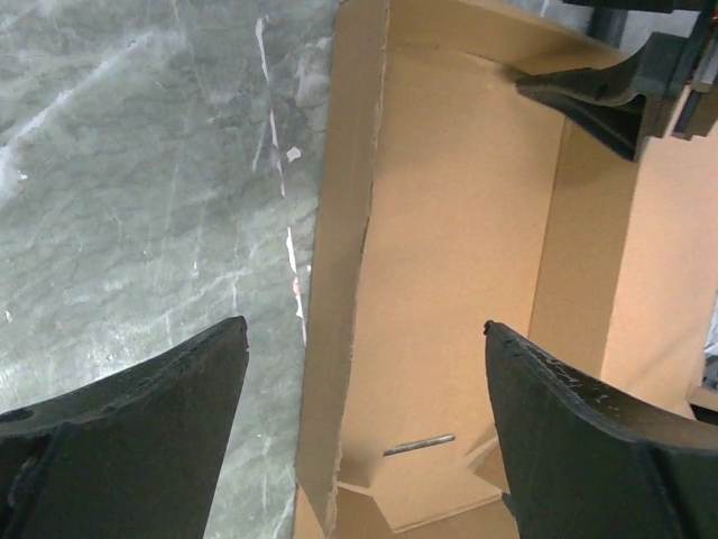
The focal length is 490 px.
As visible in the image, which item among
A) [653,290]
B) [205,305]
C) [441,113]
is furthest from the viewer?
[653,290]

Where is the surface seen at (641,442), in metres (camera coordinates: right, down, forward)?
(0.035, 0.022, 0.058)

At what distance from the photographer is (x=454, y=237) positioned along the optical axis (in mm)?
307

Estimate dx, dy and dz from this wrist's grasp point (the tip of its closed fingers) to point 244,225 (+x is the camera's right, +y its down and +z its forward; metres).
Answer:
(-0.059, -0.040, 0.095)

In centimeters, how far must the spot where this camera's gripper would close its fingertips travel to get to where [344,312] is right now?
7.3

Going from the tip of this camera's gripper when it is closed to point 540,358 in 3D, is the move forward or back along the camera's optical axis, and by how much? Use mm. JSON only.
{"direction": "back", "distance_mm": 44}

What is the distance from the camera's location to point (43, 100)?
19.6cm

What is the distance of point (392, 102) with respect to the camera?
26.5 centimetres

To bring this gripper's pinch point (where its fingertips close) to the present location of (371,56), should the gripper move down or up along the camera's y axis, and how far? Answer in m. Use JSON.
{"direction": "up", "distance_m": 0.107}

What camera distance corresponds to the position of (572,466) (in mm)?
77

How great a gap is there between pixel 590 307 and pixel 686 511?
0.948 feet

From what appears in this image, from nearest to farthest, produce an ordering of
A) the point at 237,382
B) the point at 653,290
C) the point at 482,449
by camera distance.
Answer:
the point at 237,382, the point at 653,290, the point at 482,449

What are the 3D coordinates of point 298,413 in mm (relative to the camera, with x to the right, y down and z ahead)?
(-34, 83, 282)

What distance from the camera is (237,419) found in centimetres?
26.4

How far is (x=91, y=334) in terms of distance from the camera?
22.2 centimetres

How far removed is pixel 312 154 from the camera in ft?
0.829

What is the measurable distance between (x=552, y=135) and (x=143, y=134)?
257mm

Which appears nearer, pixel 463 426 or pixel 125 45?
pixel 125 45

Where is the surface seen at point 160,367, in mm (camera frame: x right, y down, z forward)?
(-41, 20, 103)

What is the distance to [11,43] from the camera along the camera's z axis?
0.188 meters

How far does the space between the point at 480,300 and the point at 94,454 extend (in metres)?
0.285

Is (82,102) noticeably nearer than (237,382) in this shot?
No

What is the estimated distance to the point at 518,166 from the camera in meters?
0.320

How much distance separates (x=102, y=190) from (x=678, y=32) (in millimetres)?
424

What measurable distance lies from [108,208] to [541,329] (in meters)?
0.285

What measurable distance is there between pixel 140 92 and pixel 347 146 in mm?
91

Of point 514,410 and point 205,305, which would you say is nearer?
point 514,410
